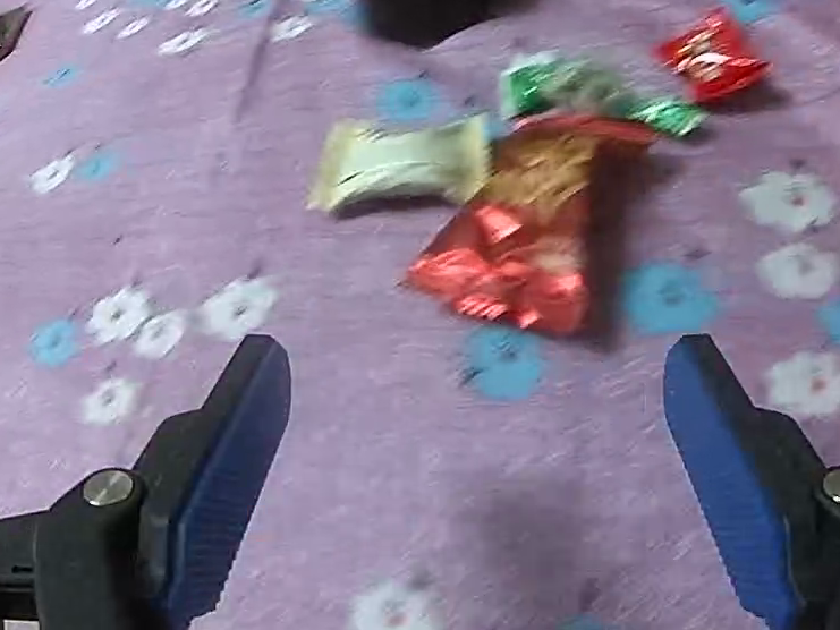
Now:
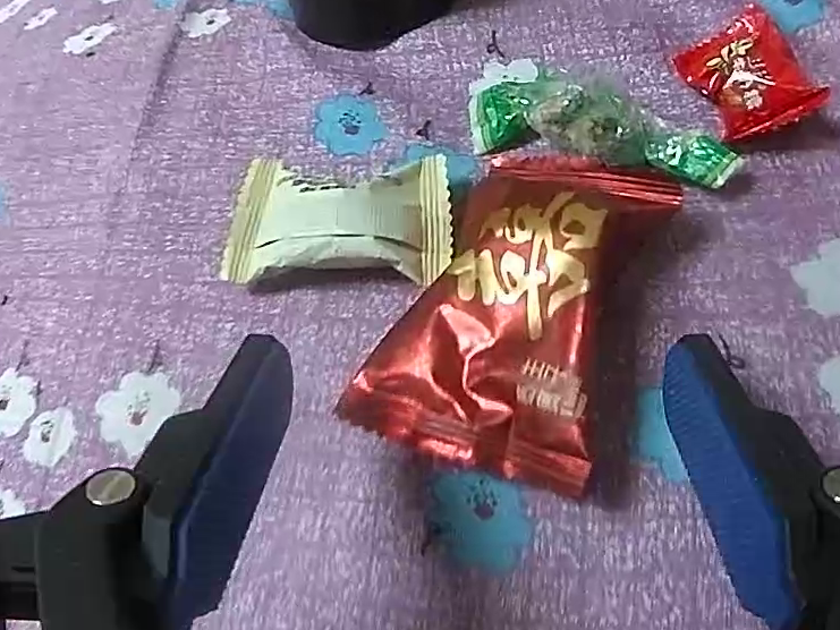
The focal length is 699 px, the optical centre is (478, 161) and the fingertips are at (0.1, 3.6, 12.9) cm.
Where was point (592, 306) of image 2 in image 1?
[587, 204]
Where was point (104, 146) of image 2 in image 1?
[206, 121]
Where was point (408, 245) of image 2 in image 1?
[456, 174]
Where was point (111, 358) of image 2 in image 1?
[217, 272]
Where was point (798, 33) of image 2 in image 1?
[751, 25]
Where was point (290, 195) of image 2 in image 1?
[366, 144]
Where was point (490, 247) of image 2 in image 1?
[514, 169]
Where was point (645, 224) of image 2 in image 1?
[628, 155]
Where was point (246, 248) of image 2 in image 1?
[332, 184]
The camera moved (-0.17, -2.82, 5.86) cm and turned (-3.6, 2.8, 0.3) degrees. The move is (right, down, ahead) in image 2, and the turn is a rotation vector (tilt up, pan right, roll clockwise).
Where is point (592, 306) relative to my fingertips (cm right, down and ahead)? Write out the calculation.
In image 1: (587, 204)
Lens distortion: small
Without the rotation = (587, 204) rotated by (3.6, -2.8, -0.3) degrees = (552, 159)
Parallax in y = 159 − 306 = -147 px
Pixels from centre = 159 − 161 = -2 px
Depth = (focal length × move down − pixels from centre × move ahead) / parallax = (699 × (-2.82) − (-2) × 5.86) / (-147) = (-1971.18 − (-11.72)) / (-147) = -1959.46 / (-147) = 13.3 cm
Right of the camera = (x − centre x) × depth / focal length = (592 − 478) × 13.3 / 699 = 2.2 cm
Down from the camera = (y − centre y) × depth / focal length = (306 − 161) × 13.3 / 699 = 2.8 cm
Offset = (right, down, depth) − fingertips = (2.2, 2.8, 13.3) − (0.1, 3.6, 12.9) = (2.1, -0.8, 0.4) cm
Is that point where the fingertips would close? maybe
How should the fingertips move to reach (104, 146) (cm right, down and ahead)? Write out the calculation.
In image 1: (206, 121)
Lens distortion: large, but it has little effect on this depth
Without the rotation = (206, 121) rotated by (3.6, -2.8, -0.3) degrees = (164, 77)
Parallax in y = 77 − 146 = -69 px
Pixels from centre = 77 − 161 = -84 px
Depth = (focal length × move down − pixels from centre × move ahead) / parallax = (699 × (-2.82) − (-84) × 5.86) / (-69) = (-1971.18 − (-492.24)) / (-69) = -1478.94 / (-69) = 21.4 cm
Right of the camera ≈ -12.8 cm
Down from the camera ≈ -0.5 cm
Offset = (right, down, depth) − fingertips = (-12.8, -0.5, 21.4) − (0.1, 3.6, 12.9) = (-12.9, -4.1, 8.5) cm
Is that point where the fingertips would close? no
